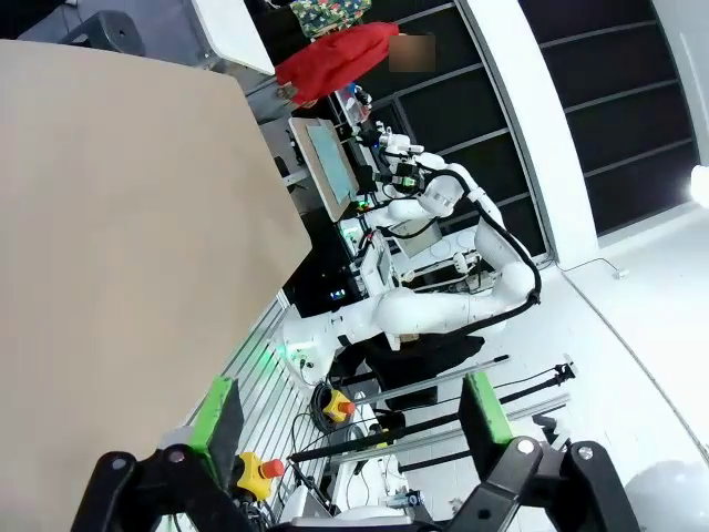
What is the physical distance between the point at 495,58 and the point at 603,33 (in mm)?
1482

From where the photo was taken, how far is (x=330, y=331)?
1105 mm

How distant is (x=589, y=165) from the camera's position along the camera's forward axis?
4.168 meters

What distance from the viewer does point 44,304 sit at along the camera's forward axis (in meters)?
0.344

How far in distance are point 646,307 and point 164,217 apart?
392.8 cm

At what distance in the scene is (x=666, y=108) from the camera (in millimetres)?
3673

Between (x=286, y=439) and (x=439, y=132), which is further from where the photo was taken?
(x=439, y=132)

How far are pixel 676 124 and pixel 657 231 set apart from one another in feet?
4.811

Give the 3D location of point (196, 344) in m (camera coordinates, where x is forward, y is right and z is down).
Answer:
(0.583, -0.243, 0.111)

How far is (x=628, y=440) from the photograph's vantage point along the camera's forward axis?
6.787ft

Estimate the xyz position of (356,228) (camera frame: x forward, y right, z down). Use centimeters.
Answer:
(219.7, 1.3, -23.8)

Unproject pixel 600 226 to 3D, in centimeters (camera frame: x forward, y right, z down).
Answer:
(442.3, 313.9, -57.9)

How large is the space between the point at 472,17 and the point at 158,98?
4.344m

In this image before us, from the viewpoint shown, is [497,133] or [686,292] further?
[497,133]

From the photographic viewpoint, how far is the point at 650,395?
2.262 metres

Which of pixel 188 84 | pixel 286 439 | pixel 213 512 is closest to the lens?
pixel 213 512

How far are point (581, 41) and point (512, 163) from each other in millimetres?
1799

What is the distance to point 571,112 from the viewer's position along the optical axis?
13.012 feet

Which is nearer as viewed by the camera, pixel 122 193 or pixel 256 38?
pixel 122 193

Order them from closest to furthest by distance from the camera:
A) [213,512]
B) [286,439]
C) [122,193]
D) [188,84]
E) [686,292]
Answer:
[213,512] < [122,193] < [188,84] < [286,439] < [686,292]

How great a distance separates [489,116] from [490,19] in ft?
3.913

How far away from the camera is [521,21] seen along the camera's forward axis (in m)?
3.638

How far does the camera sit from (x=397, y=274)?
10.148 feet
